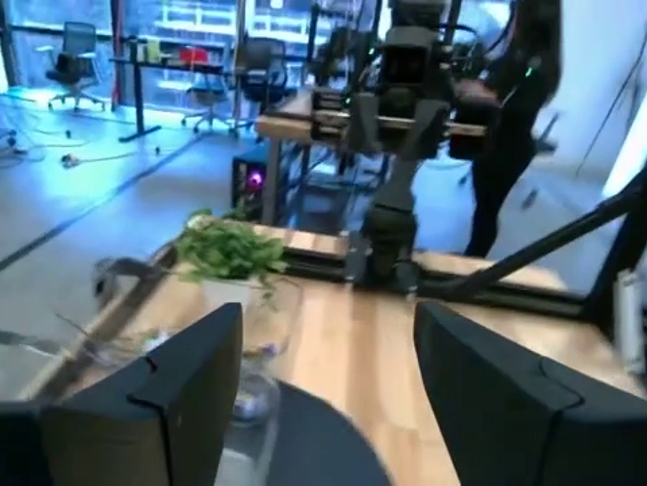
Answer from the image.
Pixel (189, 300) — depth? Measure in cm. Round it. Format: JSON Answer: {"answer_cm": 67}
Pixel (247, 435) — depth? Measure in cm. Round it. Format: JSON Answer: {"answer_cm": 46}
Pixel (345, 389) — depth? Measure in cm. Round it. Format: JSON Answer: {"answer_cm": 55}
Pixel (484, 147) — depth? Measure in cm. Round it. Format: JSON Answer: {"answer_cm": 46}
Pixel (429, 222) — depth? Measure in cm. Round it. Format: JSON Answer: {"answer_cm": 333}
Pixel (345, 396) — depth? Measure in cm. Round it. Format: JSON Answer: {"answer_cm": 54}
